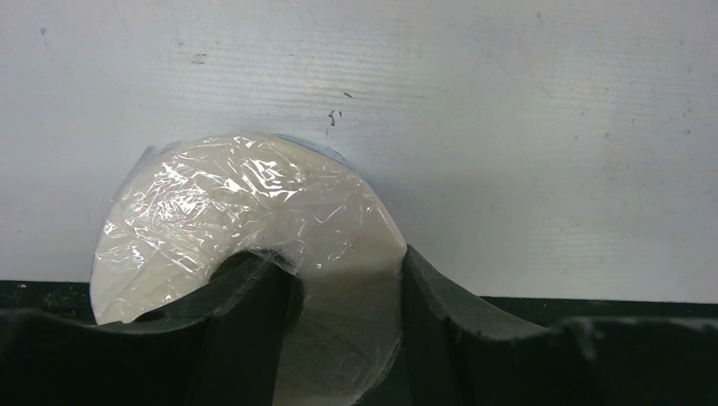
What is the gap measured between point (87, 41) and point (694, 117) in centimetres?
36.2

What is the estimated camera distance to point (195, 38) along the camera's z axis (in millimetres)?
206

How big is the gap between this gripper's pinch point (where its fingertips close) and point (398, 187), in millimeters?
86

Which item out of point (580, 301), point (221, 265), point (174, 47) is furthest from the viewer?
point (580, 301)

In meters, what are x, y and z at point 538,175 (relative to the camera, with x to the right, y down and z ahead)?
(0.113, -0.020, 0.226)

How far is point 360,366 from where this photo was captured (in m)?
0.13

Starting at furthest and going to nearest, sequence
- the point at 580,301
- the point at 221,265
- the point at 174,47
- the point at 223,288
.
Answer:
the point at 580,301, the point at 174,47, the point at 221,265, the point at 223,288

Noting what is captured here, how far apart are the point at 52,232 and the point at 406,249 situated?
22.5cm

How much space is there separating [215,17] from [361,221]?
0.16m

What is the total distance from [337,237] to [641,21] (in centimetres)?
22.8

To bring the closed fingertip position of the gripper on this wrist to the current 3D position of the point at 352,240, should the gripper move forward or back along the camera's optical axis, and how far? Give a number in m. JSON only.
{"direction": "back", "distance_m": 0.026}

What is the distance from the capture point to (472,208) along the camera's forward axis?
0.748 feet

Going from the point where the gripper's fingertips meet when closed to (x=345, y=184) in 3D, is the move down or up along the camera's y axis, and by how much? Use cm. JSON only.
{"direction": "up", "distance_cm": 2.5}

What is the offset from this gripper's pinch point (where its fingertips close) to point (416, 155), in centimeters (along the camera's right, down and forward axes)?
(4.1, -4.9, 7.2)

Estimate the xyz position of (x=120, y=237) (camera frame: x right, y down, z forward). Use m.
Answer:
(-0.086, 0.011, 0.132)

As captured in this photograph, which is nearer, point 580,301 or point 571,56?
point 571,56

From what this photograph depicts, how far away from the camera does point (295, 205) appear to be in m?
0.12

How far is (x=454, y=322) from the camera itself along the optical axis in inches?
2.74

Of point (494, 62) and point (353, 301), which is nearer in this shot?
point (353, 301)

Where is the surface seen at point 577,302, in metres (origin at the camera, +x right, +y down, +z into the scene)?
(0.147, 0.063, 0.242)

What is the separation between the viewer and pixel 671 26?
0.21 meters

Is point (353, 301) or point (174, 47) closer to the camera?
point (353, 301)

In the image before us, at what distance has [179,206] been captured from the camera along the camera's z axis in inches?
5.15

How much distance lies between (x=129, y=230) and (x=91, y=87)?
0.427 feet

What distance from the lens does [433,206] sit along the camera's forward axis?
0.745 feet

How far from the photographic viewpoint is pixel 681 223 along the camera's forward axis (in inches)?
9.22

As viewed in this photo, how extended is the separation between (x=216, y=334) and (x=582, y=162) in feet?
0.77
